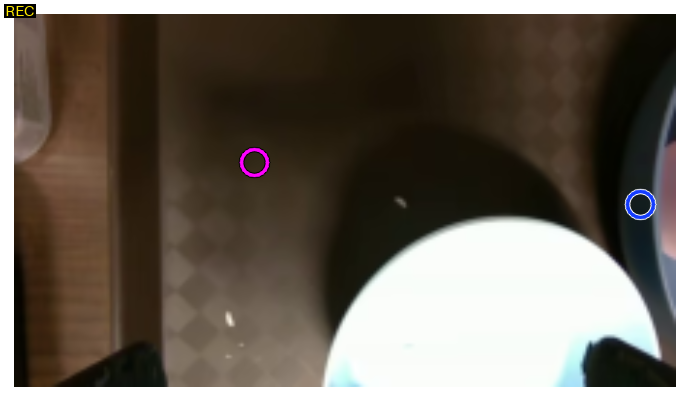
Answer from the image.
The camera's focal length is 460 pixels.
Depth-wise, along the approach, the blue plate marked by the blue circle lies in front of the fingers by 3.1 inches.
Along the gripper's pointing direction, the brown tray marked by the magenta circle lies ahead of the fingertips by 4.0 inches.
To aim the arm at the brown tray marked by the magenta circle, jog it 1.8 inches to the left and 0.3 inches up.
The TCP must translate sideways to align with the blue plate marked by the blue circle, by 4.0 inches to the right.
